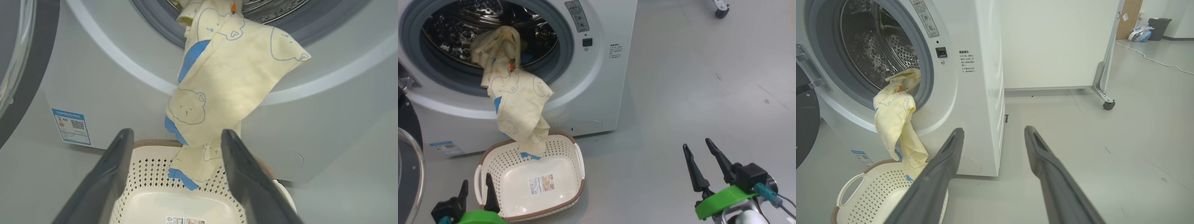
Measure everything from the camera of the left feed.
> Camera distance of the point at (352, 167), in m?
0.670 m or so.
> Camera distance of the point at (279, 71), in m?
0.309 m or so.
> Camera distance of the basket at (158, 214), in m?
0.469 m or so.
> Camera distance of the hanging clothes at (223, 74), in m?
0.309 m or so.
